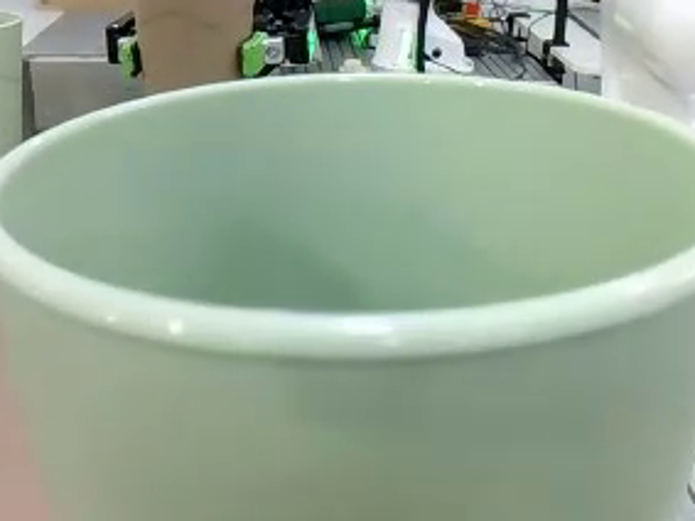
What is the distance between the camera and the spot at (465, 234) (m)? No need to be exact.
About 0.13 m
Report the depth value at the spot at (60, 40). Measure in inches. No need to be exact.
About 73 in
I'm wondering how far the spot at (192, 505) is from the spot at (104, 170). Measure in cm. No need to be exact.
About 6 cm
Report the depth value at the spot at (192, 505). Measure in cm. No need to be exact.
About 7 cm
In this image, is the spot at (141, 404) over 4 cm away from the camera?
Yes
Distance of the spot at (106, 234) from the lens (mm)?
About 113 mm
